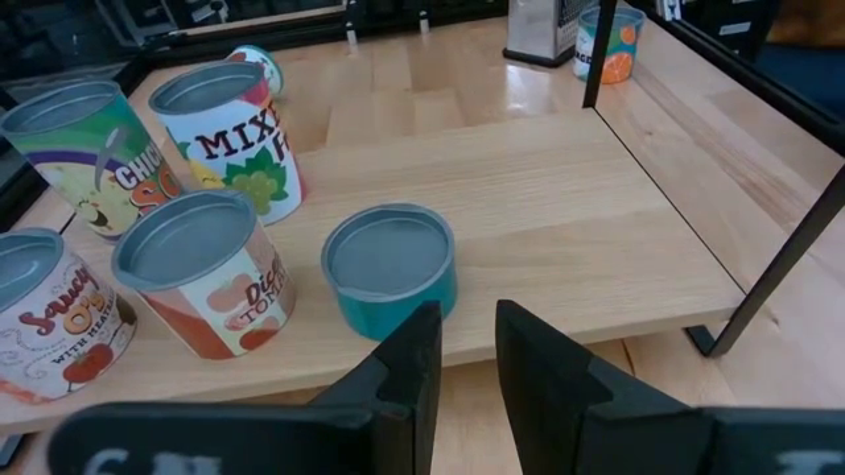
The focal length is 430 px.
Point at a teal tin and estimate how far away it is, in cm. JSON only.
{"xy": [390, 264], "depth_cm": 20.6}
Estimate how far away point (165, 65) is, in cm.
63.1
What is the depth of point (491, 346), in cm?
19.9
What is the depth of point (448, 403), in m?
0.230
